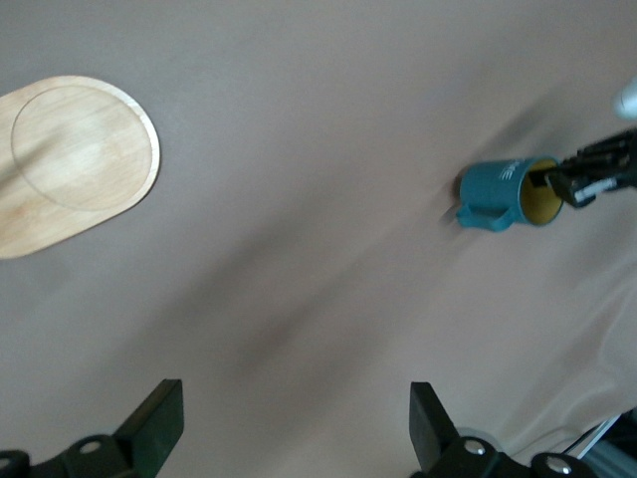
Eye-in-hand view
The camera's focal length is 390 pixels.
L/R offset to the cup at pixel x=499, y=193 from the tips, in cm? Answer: right: 22.0 centimeters
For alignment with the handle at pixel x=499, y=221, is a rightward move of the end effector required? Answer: yes
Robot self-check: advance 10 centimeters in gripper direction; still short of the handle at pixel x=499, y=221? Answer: yes
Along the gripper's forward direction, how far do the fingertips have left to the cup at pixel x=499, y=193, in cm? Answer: ~30.0 centimeters
